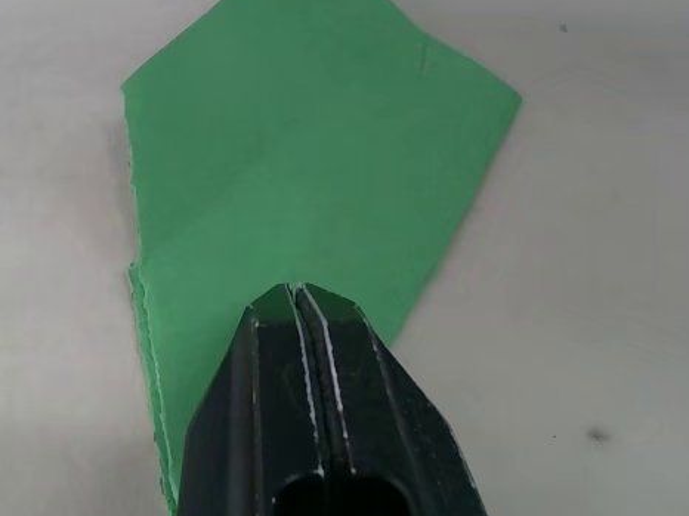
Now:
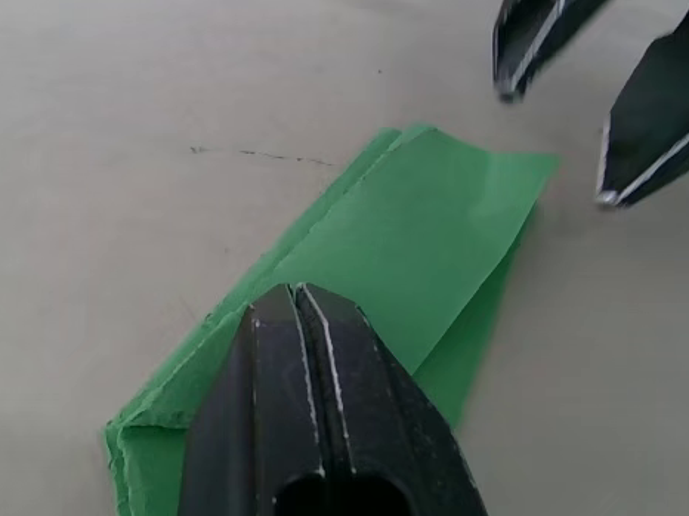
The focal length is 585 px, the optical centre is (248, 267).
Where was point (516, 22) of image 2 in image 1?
moved
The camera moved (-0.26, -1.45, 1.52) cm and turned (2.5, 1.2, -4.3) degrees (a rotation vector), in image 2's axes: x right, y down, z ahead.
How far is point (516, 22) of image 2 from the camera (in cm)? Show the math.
Match in image 1: it moved, so can't triangulate
Depth by eye ~ 12.7 cm
